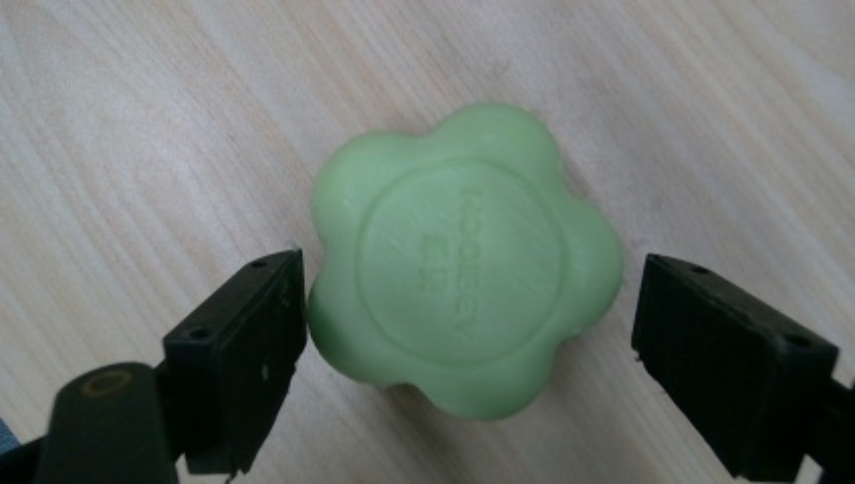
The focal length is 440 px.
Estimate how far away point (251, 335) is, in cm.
7.0
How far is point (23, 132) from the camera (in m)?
0.113
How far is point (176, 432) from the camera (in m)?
0.064
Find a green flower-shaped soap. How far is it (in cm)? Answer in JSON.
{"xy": [464, 261], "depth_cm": 8.0}
